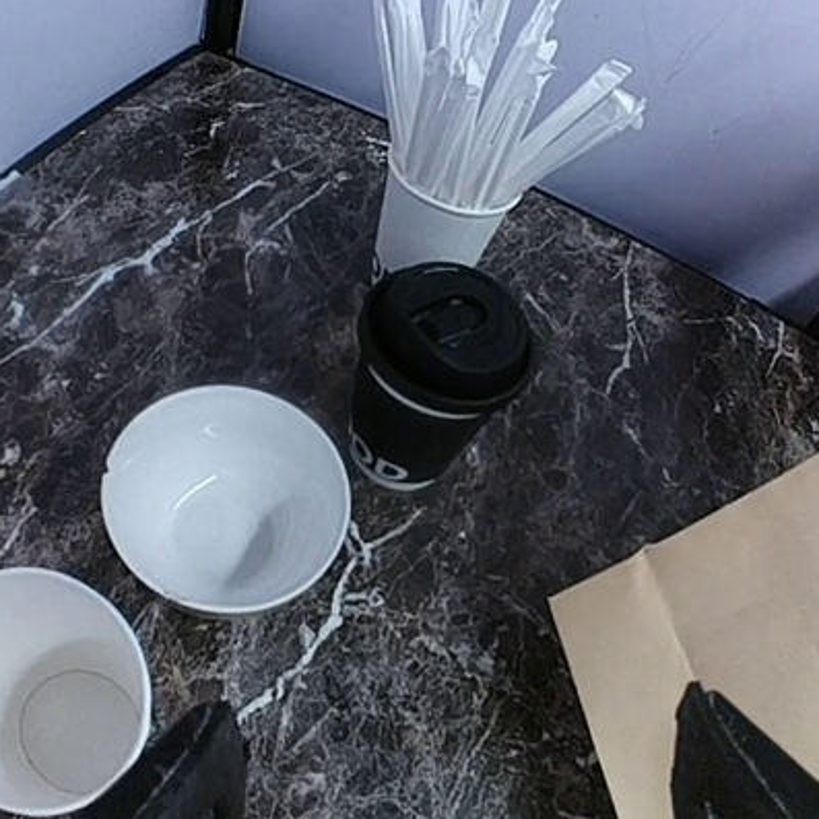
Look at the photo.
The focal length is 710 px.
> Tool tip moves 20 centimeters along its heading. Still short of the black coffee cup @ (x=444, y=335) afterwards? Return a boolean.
True
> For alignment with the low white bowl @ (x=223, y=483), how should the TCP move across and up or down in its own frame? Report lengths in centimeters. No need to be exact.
To line the gripper up with the low white bowl @ (x=223, y=483) in its own frame, it should move 12 centimeters to the left and 11 centimeters down.
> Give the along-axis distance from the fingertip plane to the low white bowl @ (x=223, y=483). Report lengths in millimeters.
234 millimeters ahead.
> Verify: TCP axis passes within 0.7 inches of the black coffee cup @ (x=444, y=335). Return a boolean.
False
